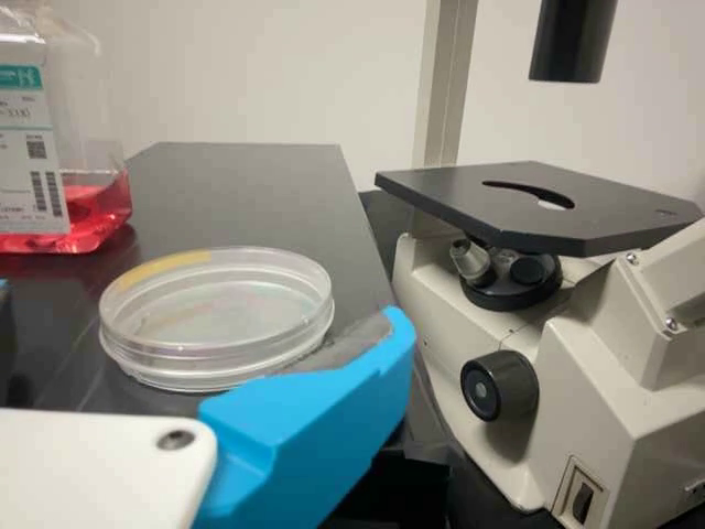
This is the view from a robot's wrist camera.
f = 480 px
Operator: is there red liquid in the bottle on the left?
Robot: Yes, there's red liquid in the bottom of it.
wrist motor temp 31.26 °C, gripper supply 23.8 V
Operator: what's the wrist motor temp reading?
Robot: The wrist motor is at 31.26 °C.
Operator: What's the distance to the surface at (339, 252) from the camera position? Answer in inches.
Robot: 12
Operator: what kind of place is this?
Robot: It looks like a lab, with equipment on and beside a black benchtop.
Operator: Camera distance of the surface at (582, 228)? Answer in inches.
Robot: 11
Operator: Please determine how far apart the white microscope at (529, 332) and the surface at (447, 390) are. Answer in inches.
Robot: 4
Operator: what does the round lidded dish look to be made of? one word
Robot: Plastic
